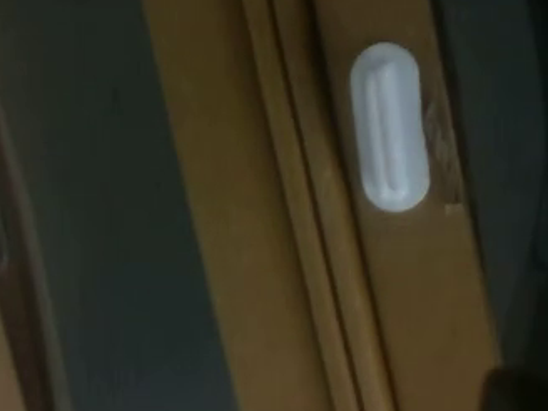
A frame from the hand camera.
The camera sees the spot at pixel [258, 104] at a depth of 25.7 cm.
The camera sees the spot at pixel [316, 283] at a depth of 25.6 cm.
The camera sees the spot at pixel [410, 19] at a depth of 24.3 cm.
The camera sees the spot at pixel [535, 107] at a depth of 23.8 cm.
